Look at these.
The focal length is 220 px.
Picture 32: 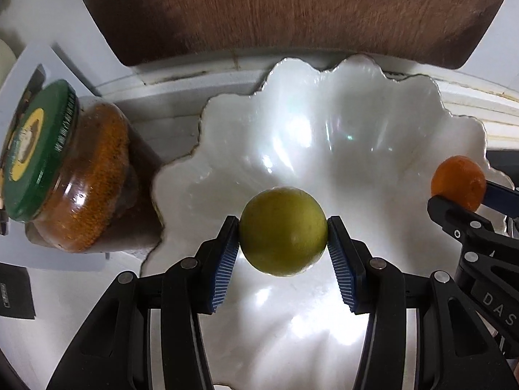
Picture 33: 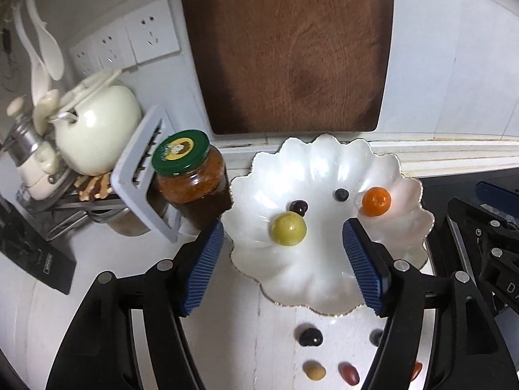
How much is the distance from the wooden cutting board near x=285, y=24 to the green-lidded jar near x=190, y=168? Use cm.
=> About 20.6 cm.
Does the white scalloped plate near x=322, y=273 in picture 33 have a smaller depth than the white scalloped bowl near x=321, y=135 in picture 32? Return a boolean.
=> False
